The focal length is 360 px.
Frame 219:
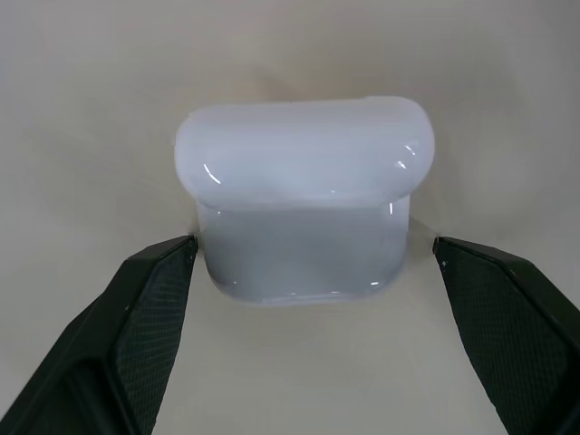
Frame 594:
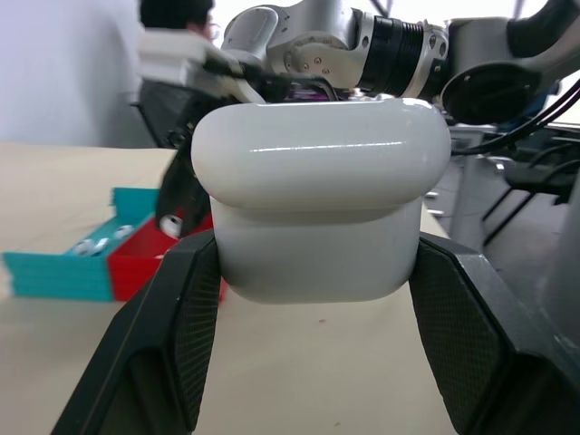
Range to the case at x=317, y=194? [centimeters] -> 7.3 centimetres
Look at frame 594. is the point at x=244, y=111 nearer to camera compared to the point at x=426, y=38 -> yes
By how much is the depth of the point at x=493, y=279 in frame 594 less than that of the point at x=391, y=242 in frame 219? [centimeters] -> 2.1 centimetres
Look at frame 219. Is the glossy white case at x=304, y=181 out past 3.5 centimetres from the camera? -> yes
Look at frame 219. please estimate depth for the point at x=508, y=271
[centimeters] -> 7.0 centimetres
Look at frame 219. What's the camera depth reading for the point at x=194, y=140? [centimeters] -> 6.7 centimetres
